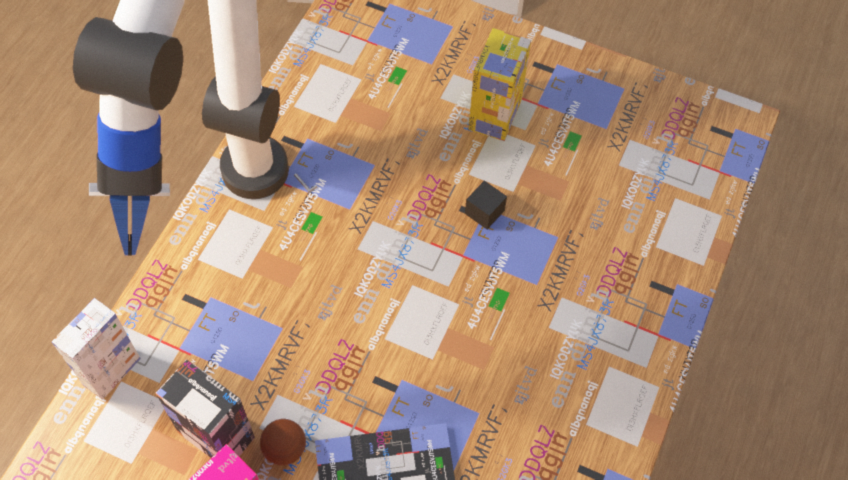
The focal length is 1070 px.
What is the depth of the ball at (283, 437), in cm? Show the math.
True size ≈ 6.3 cm
Edge pixels: (283, 419), (283, 464)
Size in pixels = 464 - 419 = 45 px
Depth = focal length · true size / size in pixels = 1070 · 6.3 / 45 = 149.8 cm
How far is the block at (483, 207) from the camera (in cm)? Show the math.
True size ≈ 6.4 cm
Edge pixels: (474, 220), (496, 189)
Size in pixels = √((496 - 474)² + (220 - 189)²) = 38 px
Depth = focal length · true size / size in pixels = 1070 · 6.4 / 38 = 180.2 cm
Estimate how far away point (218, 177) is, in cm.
180.4
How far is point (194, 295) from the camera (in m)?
1.698
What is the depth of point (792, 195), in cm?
274.1
